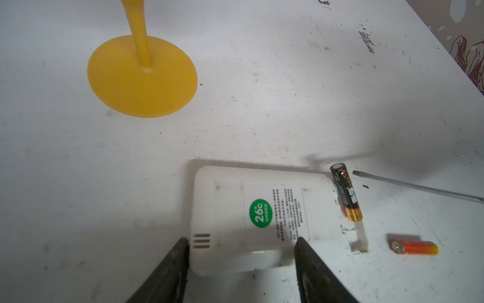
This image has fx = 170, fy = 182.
If the wrist camera were remounted upside down, on which side of the gripper would the orange battery @ x=415, y=248 show up in its photos, left or right? -> left
Using pixel coordinates with the origin at the top-left corner, does the white remote control have a larger x value than the orange battery @ x=415, y=248? -> no
In image coordinates where y increases downward, which object has the bigger y value: the black-and-gold battery @ x=345, y=192 or the orange battery @ x=415, y=248? -> the orange battery
If the wrist camera rolled 180 degrees about its lens axis, on which side of the white remote control would the black-and-gold battery @ x=345, y=192 appear, right or left? -> left
